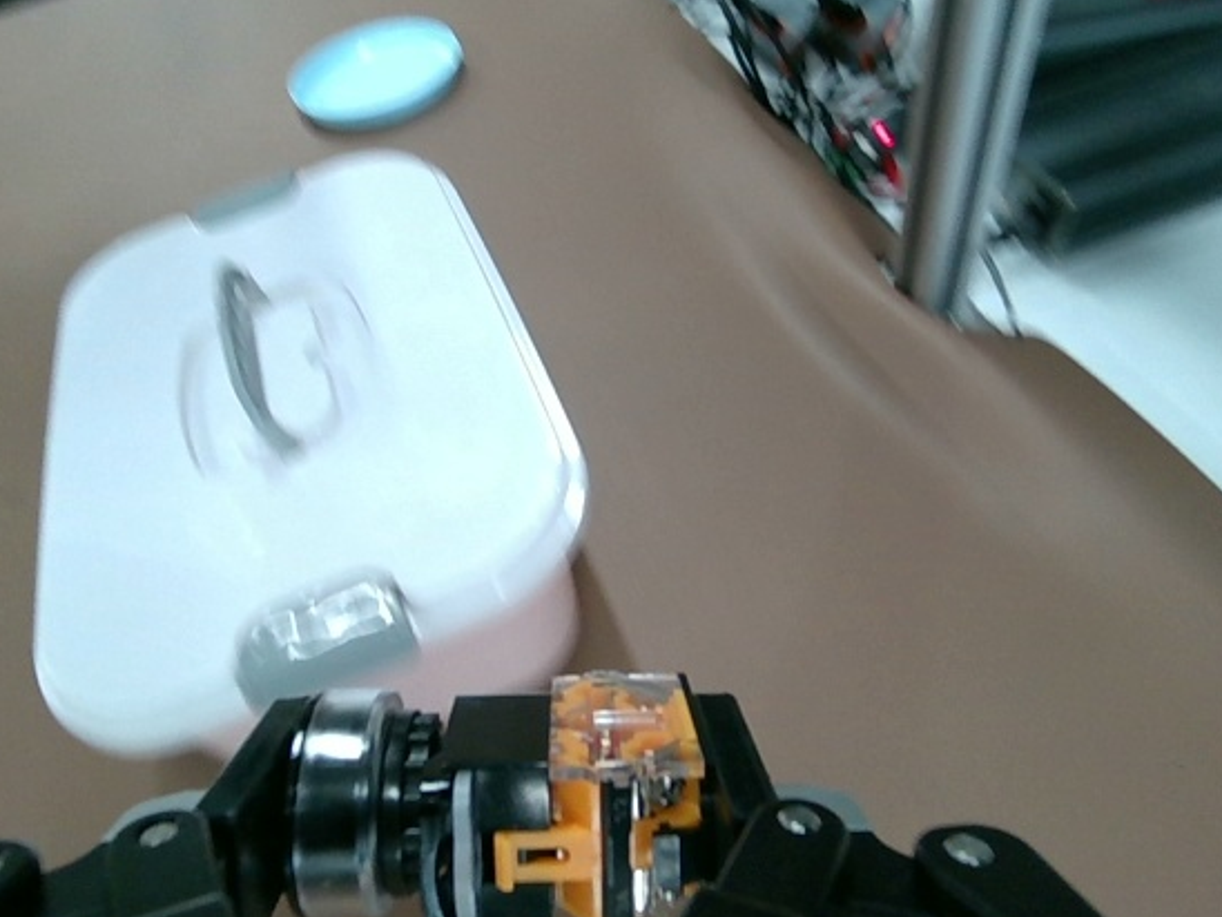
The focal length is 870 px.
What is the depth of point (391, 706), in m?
0.15
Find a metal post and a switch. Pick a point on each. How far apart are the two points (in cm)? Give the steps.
Metal post: at (968, 97), depth ≈ 44.3 cm
Switch: at (589, 793), depth ≈ 12.8 cm
Gap in the image plane ≈ 30.3 cm
Depth gap = 44.3 − 12.8 = 31.5 cm
Distance = √(gap in the image plane² + depth gap²) = √(30.3² + 31.5²) = 43.7 cm
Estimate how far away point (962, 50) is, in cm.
42.9
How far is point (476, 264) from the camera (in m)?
0.45
